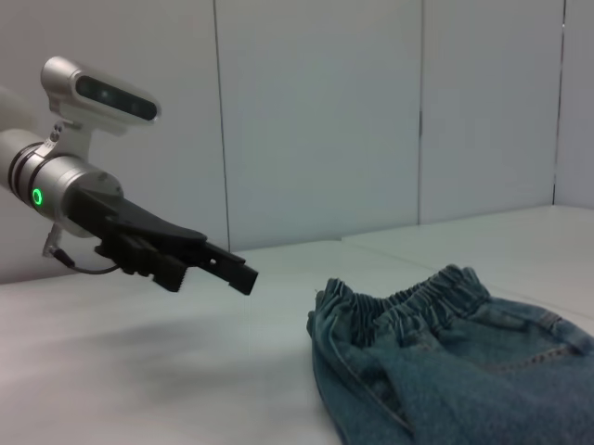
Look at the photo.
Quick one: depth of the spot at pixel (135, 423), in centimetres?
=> 40.6 centimetres
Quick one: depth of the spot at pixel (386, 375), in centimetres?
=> 41.2 centimetres
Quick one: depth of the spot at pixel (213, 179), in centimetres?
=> 87.0 centimetres
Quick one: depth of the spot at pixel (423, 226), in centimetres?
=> 106.5 centimetres
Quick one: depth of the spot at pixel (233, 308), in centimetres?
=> 64.1 centimetres
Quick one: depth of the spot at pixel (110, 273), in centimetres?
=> 81.5 centimetres
